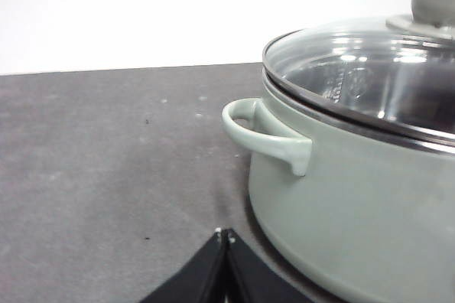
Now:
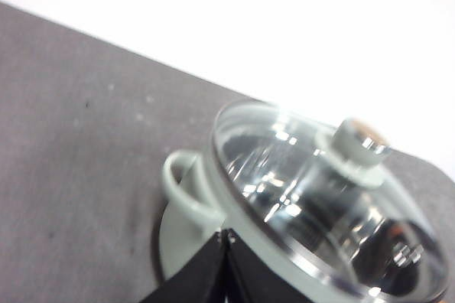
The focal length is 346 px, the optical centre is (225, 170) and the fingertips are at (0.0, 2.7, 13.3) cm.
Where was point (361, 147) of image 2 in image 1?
out of view
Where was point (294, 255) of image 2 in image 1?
[430, 137]
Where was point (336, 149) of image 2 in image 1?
[421, 22]
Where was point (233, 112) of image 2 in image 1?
[280, 47]
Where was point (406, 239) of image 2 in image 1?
out of view
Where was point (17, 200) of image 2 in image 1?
[107, 218]
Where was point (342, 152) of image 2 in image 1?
[430, 22]
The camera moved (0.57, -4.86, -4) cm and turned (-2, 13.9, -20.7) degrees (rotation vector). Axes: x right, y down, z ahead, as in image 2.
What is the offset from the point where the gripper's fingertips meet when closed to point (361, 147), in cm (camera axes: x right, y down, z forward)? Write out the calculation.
Match in image 1: out of view, so can't triangulate
Depth by eye ≈ 27.5 cm
Right of the camera = (x - centre x) * depth / focal length = (361 - 225) * 27.5 / 346 = 10.8 cm
Down from the camera = (y - centre y) * depth / focal length = (147 - 170) * 27.5 / 346 = -1.8 cm
From the fingertips = (right, down, depth) - fingertips = (10.8, -1.8, 27.5) - (0.0, 2.7, 13.3) = (10.8, -4.5, 14.2) cm
Between the fingers? no
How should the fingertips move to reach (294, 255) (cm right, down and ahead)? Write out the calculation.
Match in image 1: (430, 137)
Lens distortion: small
Corrected for the turn = (430, 137) rotated by (2, -13.9, 20.7) degrees = (331, 182)
Disparity in y = 182 - 255 = -73 px
Pixels from centre = 182 - 170 = 12 px
Depth = (focal length * move down - pixels from centre * move ahead) / disparity = (346 * (-4.86) - 12 * (-4)) / (-73) = (-1681.56 - (-48)) / (-73) = -1633.56 / (-73) = 22.4 cm
Right of the camera = (x - centre x) * depth / focal length = (294 - 225) * 22.4 / 346 = 4.5 cm
Down from the camera = (y - centre y) * depth / focal length = (255 - 170) * 22.4 / 346 = 5.5 cm
From the fingertips = (right, down, depth) - fingertips = (4.5, 5.5, 22.4) - (0.0, 2.7, 13.3) = (4.5, 2.8, 9.1) cm
Between the fingers? no
